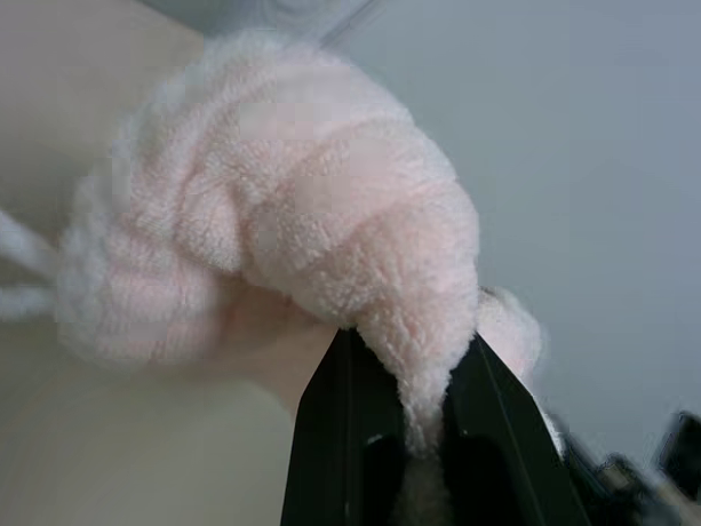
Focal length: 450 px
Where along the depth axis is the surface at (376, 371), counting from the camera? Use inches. 2.6 in or so.
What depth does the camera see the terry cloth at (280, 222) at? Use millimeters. The depth is 75 mm.
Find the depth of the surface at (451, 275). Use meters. 0.067 m, roughly.
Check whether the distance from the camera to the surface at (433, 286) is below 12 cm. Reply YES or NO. YES
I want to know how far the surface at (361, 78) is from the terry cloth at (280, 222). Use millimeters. roughly 34 mm
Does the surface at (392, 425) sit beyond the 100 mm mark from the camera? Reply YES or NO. NO
